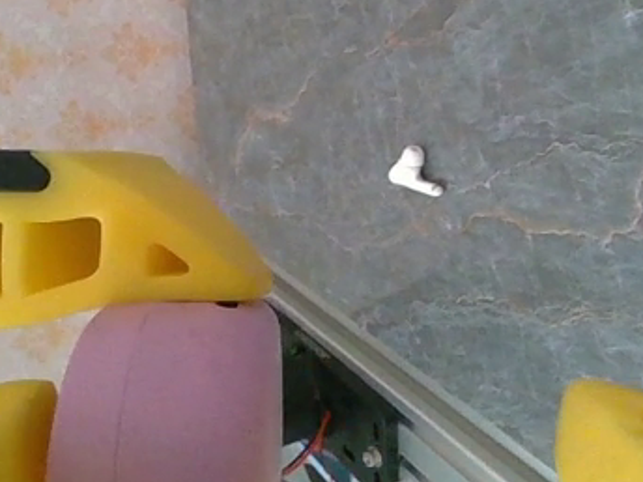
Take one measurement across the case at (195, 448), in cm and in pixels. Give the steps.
Physical size ≈ 2.7 cm
Endpoints: (49, 448), (281, 448)
Size in pixels = 281 - 49 = 232 px
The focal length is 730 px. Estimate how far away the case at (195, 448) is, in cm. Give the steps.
Distance from the camera = focal length * physical size / size in pixels = 730 * 2.7 / 232 = 8.5 cm
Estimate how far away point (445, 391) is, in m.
0.393
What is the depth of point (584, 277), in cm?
29.4
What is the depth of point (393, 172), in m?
0.384
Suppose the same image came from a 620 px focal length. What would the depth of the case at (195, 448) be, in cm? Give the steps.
Distance from the camera = focal length * physical size / size in pixels = 620 * 2.7 / 232 = 7.2 cm
